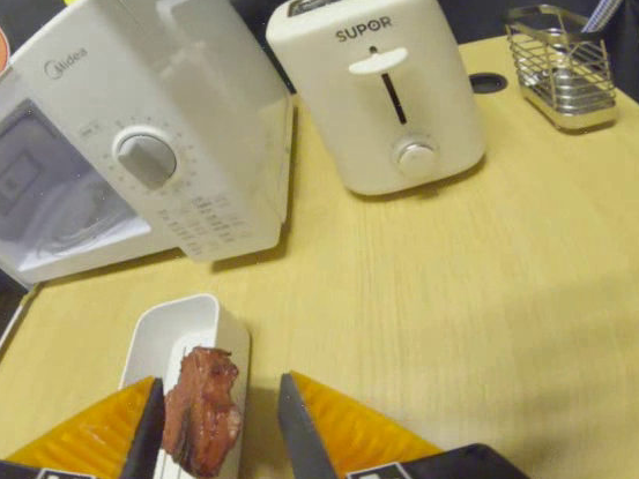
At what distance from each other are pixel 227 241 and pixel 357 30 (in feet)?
0.64

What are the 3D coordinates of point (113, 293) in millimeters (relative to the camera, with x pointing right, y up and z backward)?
(-209, -66, -334)

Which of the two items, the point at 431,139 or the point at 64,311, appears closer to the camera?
the point at 431,139

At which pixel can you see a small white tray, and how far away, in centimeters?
[171,337], 24.5 centimeters

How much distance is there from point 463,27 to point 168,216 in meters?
0.61

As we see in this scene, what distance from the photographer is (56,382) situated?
263mm

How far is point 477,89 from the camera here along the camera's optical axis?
339 mm

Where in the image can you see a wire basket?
[558, 66]

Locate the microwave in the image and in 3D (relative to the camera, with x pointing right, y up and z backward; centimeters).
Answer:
(131, 147), at (-11.0, 6.5, -19.4)

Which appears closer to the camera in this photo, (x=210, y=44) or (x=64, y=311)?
(x=210, y=44)

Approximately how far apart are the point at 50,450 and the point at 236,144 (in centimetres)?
23.1

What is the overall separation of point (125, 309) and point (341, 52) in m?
0.31

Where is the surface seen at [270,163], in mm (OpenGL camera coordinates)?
(-39, 72, -301)

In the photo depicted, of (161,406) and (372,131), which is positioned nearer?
(161,406)

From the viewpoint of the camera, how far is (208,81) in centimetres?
22.8

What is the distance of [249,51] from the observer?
353 millimetres

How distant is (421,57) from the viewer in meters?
0.20

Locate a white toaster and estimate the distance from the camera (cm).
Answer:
(379, 83), 21.6 cm

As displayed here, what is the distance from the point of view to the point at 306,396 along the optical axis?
0.415 ft

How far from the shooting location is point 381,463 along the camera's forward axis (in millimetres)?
85

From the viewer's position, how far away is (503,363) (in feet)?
0.58
